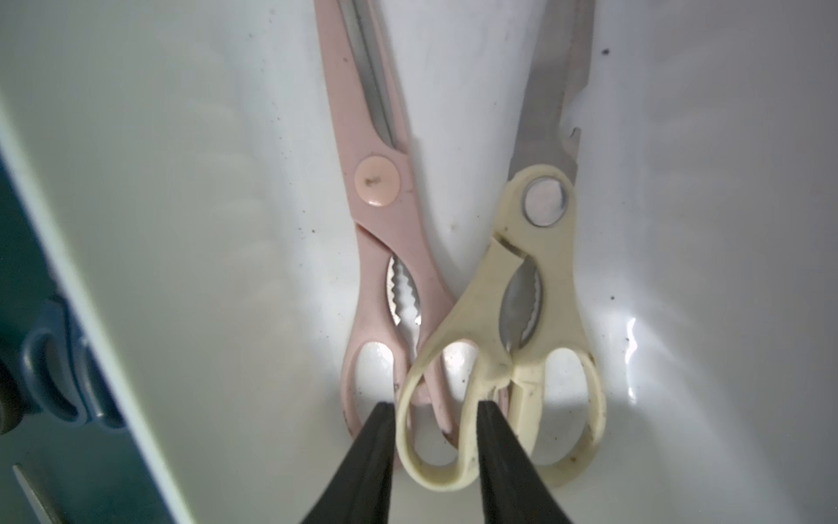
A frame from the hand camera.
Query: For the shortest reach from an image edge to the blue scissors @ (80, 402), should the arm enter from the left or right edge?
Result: Left
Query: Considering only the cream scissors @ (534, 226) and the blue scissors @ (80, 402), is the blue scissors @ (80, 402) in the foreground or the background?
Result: The background
